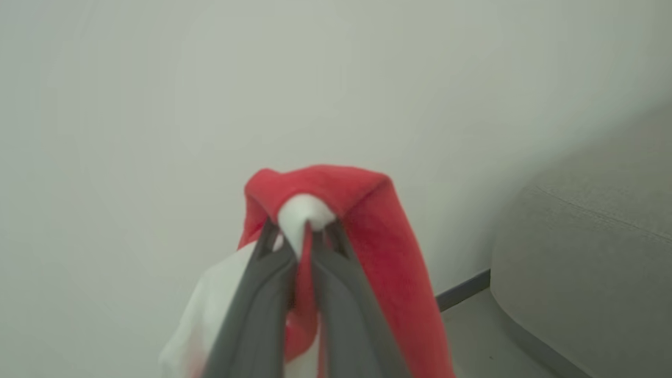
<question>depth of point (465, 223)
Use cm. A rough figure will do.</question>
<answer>around 67 centimeters</answer>
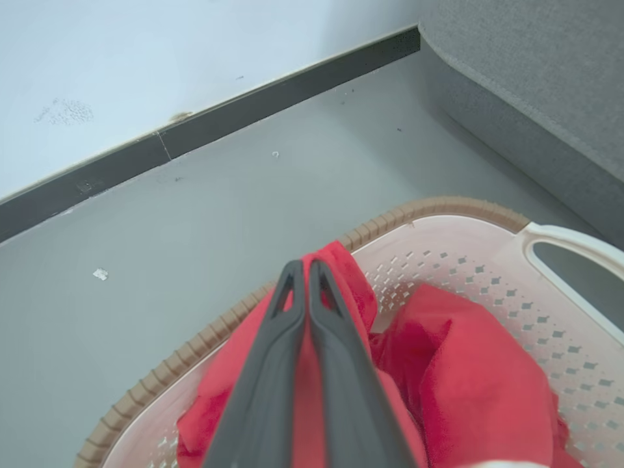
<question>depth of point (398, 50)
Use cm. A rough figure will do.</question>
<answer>around 50 centimeters</answer>
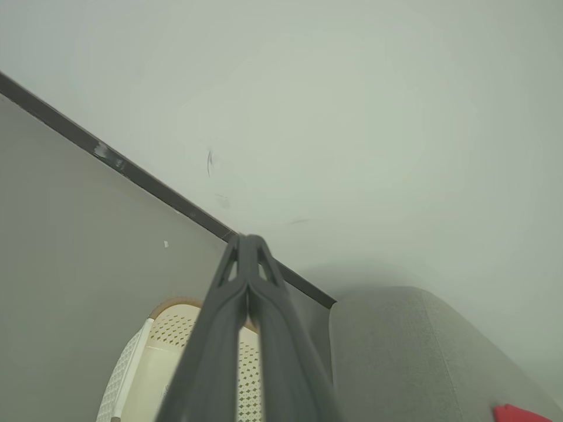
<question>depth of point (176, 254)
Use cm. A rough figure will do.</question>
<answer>around 60 centimeters</answer>
